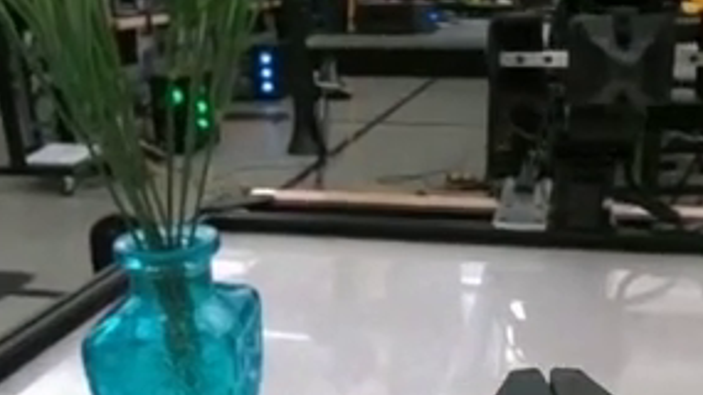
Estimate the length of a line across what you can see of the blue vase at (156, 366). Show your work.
True span ≈ 7.9 cm
Edge pixels: (85, 366), (260, 366)
Span in the image = 260 − 85 = 175 px
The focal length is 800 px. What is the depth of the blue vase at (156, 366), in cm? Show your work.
Depth = focal length × true span ÷ span in the image = 800 × 7.9 ÷ 175 = 36.1 cm
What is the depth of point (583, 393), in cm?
9.7
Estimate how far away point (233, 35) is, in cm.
34.0
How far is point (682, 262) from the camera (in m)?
0.697
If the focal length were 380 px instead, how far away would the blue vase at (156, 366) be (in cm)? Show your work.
Depth = focal length × true span ÷ span in the image = 380 × 7.9 ÷ 175 = 17.2 cm
